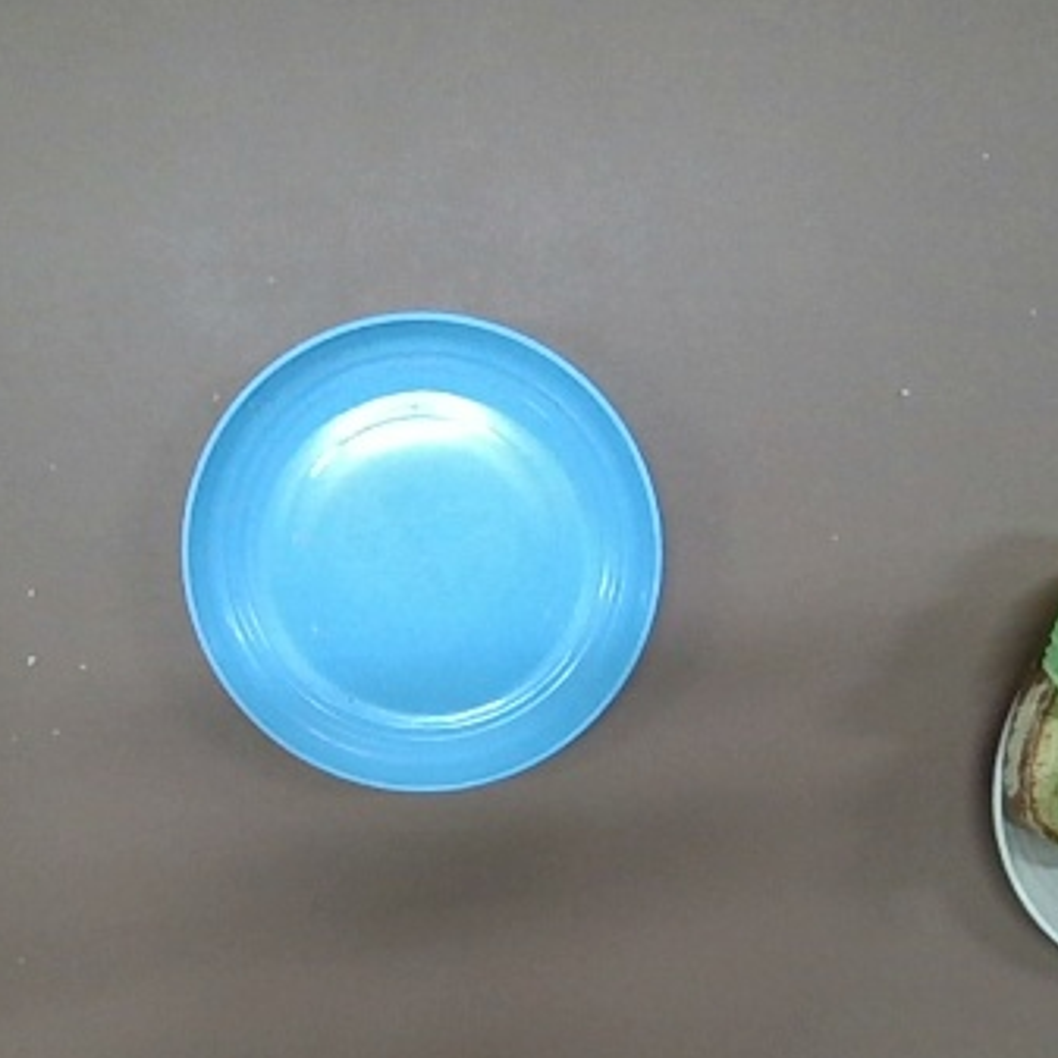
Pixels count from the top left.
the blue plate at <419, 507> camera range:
52 cm
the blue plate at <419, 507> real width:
20 cm
